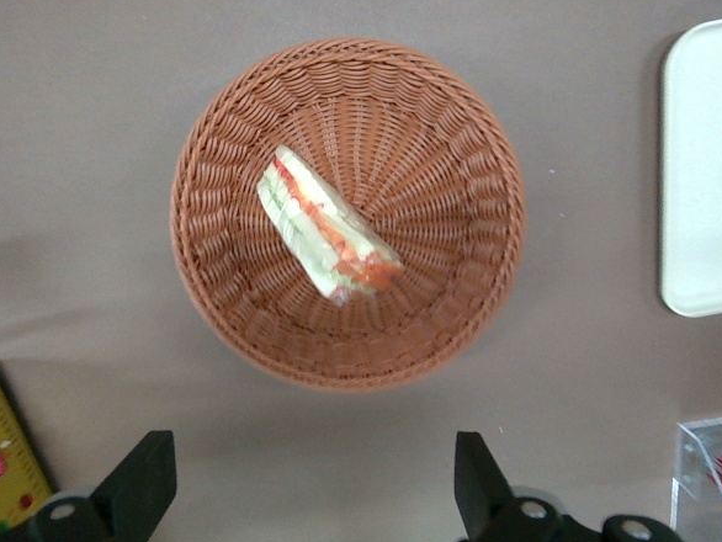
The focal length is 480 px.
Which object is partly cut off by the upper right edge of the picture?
A white tray
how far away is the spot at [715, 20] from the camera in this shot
41.3 cm
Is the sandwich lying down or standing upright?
The sandwich is lying down.
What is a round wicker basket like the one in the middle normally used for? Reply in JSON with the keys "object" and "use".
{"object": "wicker basket", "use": "holding or serving food and other small items"}
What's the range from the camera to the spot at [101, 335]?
47.0 cm
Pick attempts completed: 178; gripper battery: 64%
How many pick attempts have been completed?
178 pick attempts have been completed.
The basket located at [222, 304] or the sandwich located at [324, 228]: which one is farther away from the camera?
the basket
